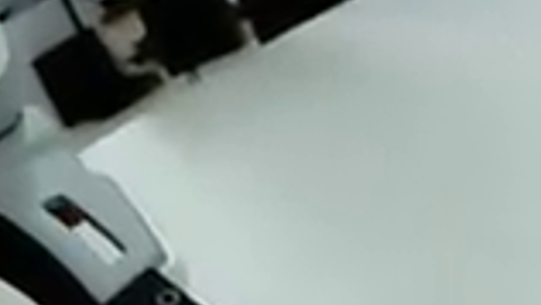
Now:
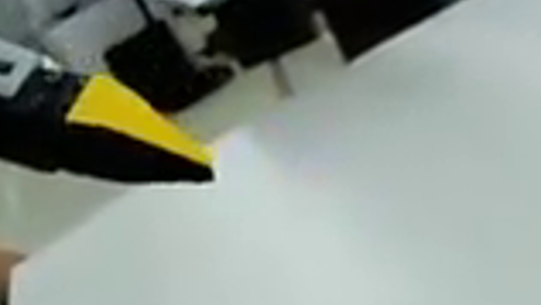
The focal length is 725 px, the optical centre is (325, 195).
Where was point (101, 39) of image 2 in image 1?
[30, 46]
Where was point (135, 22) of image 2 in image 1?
[64, 29]
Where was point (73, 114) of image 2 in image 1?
moved
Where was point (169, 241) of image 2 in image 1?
hidden
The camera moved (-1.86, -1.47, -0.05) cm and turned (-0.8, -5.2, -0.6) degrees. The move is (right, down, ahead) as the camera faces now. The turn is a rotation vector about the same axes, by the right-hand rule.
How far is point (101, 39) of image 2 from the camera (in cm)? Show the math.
Match in image 1: (30, 46)
Lens distortion: too large to triangulate
Estimated depth ≈ 310.1 cm
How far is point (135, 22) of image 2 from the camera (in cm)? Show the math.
Match in image 1: (64, 29)
Lens distortion: too large to triangulate
Estimated depth ≈ 309.0 cm
